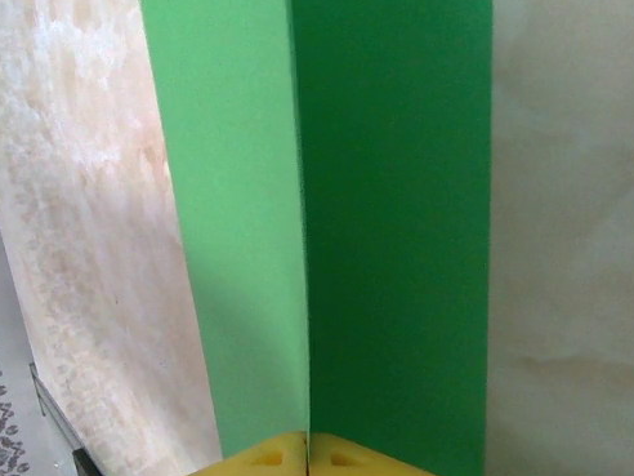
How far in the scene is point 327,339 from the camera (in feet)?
0.29

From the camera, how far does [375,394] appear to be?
0.09 meters

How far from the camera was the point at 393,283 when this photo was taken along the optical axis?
88 mm

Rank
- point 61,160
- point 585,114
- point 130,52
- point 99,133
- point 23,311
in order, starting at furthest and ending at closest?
point 23,311
point 61,160
point 99,133
point 130,52
point 585,114

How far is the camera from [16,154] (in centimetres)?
39.9

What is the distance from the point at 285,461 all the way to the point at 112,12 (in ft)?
0.60

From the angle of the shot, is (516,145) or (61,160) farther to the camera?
(61,160)

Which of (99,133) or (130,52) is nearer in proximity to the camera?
(130,52)

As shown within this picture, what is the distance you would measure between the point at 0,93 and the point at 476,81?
41.8 cm

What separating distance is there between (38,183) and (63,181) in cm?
7.8

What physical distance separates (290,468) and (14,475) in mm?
761

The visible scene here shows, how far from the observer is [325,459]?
3.03 inches

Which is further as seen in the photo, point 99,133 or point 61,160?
point 61,160

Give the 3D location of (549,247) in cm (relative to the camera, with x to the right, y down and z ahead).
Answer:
(3.8, 0.2, 8.3)

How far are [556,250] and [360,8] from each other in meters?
0.05

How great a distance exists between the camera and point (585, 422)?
0.08 m

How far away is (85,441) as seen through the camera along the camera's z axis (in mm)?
472

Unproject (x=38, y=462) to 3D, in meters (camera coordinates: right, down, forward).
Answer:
(-0.387, 0.311, 0.668)

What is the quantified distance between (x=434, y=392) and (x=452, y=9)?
0.217 ft

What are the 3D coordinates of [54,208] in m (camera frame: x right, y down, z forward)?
(-0.177, -0.020, 0.337)

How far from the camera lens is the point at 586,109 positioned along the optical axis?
7.5 centimetres

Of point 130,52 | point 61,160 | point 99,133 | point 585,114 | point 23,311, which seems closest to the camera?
point 585,114

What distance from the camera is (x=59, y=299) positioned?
40.1cm
